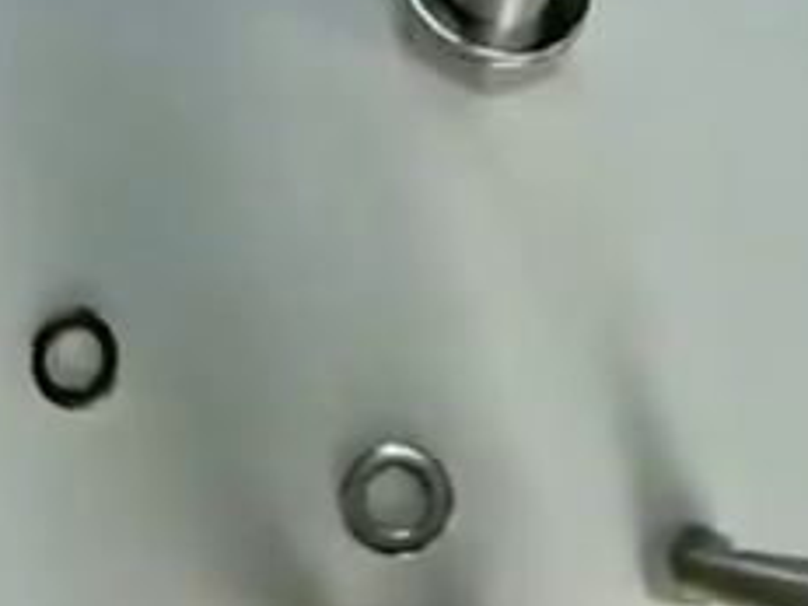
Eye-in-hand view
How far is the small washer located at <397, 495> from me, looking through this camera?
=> 5.0 in
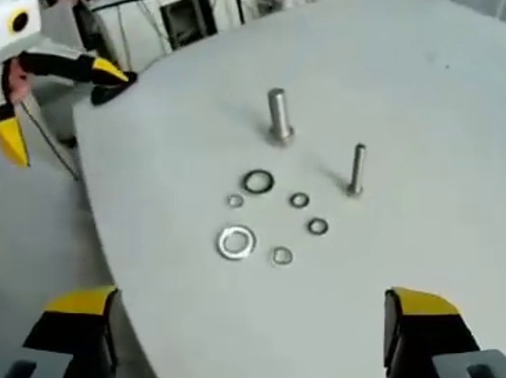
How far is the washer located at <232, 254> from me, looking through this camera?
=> 9.8 in
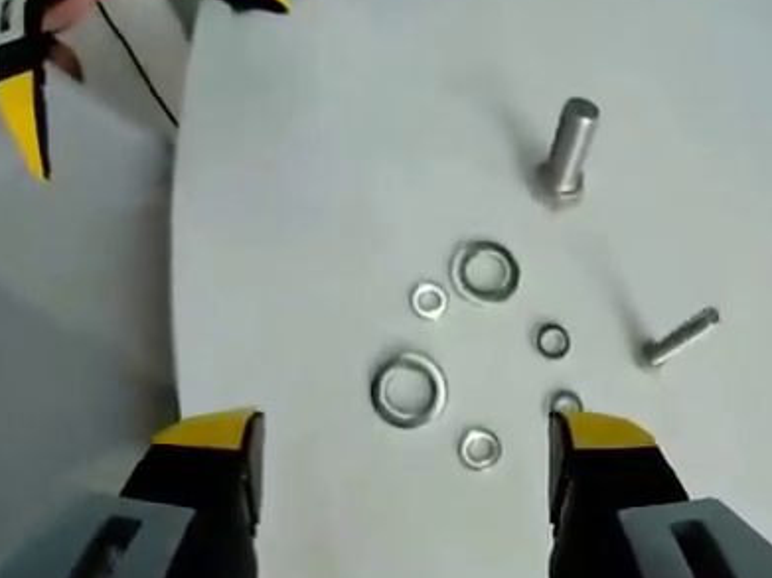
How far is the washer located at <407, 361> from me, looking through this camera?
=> 7.5 in
